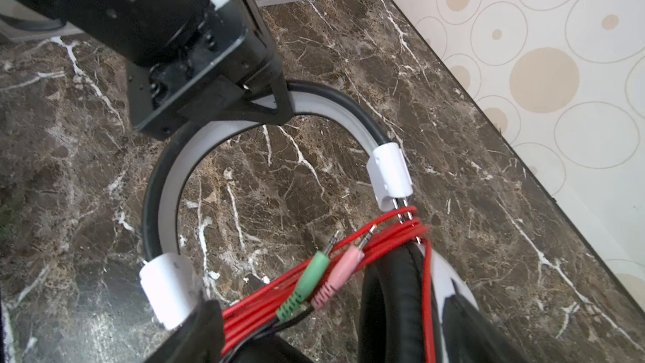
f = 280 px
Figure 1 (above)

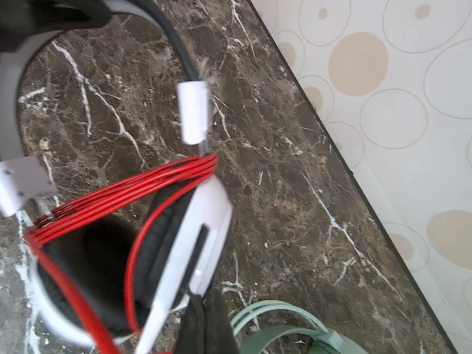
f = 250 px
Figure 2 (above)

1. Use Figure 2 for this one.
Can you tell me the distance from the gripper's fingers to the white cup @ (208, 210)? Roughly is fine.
Straight-line range from the fingertips to the white cup @ (208, 210): 0.06 m.
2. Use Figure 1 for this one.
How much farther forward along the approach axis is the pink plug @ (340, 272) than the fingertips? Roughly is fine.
Ignoring sideways offset, the pink plug @ (340, 272) is ahead of the fingertips along the gripper's pointing direction by 0.04 m.
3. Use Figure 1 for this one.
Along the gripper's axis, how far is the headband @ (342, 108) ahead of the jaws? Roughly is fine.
The axial distance from the jaws to the headband @ (342, 108) is 0.13 m.
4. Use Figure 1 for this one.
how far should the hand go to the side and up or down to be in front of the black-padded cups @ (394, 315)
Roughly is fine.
The gripper is lined up with the black-padded cups @ (394, 315) once it moves 0.03 m right and 0.04 m down.
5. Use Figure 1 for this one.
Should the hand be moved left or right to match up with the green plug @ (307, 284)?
For alignment with the green plug @ (307, 284), the direction of travel is left.
